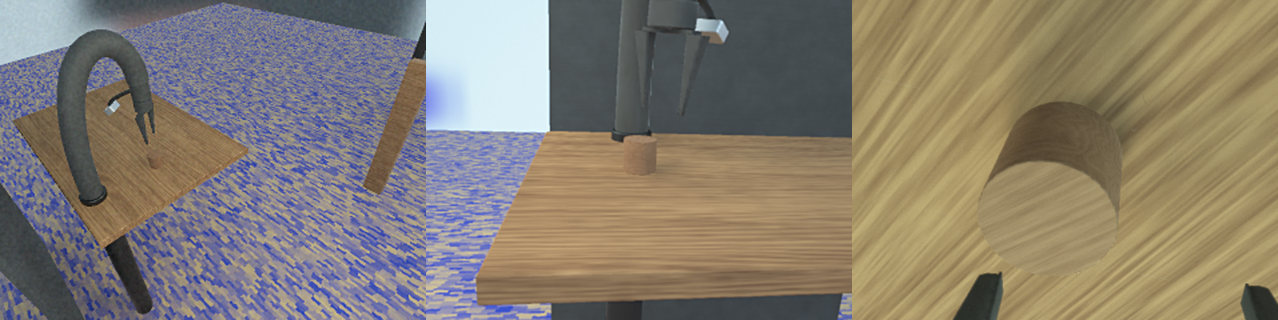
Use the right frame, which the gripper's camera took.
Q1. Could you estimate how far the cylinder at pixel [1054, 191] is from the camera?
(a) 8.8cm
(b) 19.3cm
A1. b

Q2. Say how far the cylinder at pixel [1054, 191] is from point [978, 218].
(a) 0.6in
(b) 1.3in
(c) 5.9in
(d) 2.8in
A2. b

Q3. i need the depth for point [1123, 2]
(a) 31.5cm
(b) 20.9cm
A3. b

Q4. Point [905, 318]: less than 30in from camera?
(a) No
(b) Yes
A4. b

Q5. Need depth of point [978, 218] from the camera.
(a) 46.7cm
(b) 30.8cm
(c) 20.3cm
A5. c

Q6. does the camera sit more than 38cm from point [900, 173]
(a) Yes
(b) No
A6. b

